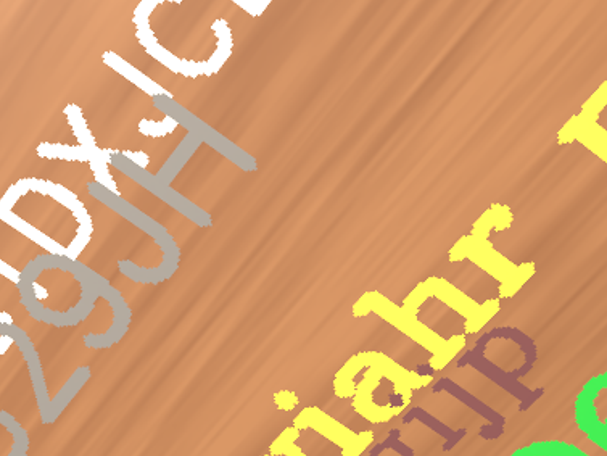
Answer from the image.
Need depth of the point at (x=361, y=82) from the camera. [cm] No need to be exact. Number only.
11
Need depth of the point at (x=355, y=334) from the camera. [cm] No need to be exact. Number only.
13
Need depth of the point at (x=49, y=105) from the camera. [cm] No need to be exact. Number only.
12
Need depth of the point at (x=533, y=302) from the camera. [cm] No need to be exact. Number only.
12
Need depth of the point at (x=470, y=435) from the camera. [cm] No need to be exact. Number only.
13
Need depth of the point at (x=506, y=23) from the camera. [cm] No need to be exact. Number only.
11
